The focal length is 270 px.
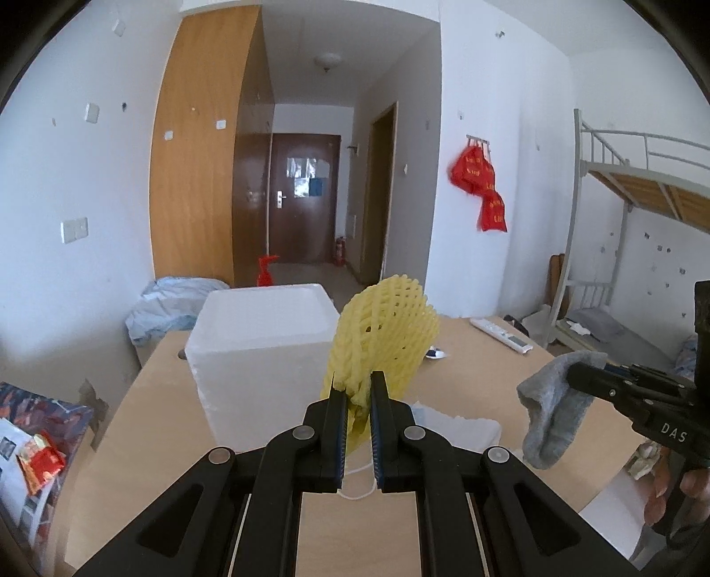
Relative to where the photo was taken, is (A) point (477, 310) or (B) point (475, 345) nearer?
(B) point (475, 345)

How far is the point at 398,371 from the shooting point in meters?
0.132

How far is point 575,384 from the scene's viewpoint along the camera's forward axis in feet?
0.440

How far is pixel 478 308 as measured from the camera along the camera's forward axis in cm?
201.6

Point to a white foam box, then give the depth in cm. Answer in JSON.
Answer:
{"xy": [262, 350], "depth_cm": 24.8}

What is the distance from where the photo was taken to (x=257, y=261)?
8.785ft

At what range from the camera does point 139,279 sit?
123.3cm

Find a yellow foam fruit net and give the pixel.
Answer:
[384, 333]

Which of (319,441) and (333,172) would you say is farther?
(333,172)

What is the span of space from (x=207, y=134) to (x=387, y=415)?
1.791 meters

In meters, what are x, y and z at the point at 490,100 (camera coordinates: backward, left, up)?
(-1.362, -0.964, 1.501)

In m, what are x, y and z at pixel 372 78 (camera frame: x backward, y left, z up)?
(-2.262, -0.178, 2.605)

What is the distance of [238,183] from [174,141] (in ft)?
1.816

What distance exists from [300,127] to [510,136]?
2.997 m

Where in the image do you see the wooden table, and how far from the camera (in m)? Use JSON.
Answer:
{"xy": [155, 452], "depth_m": 0.256}

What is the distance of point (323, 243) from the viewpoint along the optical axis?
13.374 feet

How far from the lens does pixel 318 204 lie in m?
3.831

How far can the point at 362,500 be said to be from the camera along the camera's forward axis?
0.251 m

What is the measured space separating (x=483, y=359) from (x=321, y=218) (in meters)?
3.779

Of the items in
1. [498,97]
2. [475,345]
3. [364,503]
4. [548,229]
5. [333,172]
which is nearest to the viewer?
[364,503]
